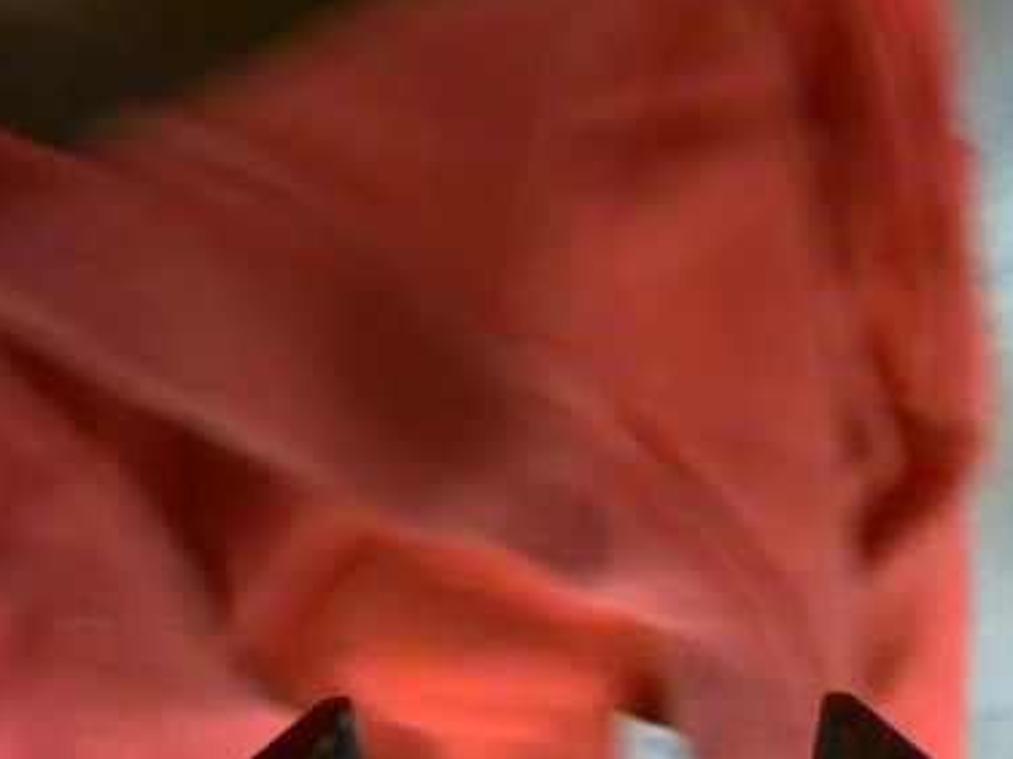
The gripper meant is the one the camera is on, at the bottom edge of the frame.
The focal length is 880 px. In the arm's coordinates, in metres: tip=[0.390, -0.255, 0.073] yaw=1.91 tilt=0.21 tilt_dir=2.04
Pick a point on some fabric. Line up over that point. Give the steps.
Fabric: at (421, 391)
Spot straight below the gripper: (503, 434)
Gap right in the image: about -0.015 m
Gap up in the image: about 0.027 m
Image right, in the arm's axes = (cos(yaw), sin(yaw)) = (cos(1.91), sin(1.91)) = (-0.333, 0.943)
Image up, in the arm's axes = (-sin(yaw), cos(yaw)) = (-0.943, -0.333)
Move = gap right * image right + gap up * image up = -0.015 * (-0.333, 0.943) + 0.027 * (-0.943, -0.333) = (-0.020, -0.023) m
New position = tip + move = (0.390, -0.255) + (-0.020, -0.023) = (0.370, -0.278) m
Length of the move = sqrt((-0.020)^2 + (-0.023)^2) = 0.030 m
Already lined up (within 0.02 m)? 0.030 >= 0.02, so no
